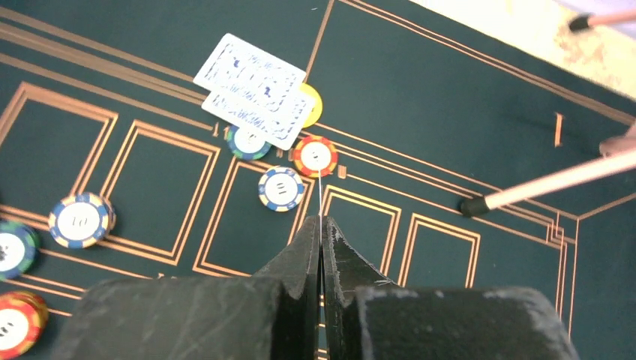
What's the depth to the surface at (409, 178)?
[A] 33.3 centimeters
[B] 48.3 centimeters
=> [A]
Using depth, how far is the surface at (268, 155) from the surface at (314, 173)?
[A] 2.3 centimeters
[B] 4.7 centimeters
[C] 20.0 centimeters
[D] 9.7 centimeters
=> [B]
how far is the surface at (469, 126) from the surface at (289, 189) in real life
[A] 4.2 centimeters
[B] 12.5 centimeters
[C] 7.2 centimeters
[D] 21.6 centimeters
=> [D]
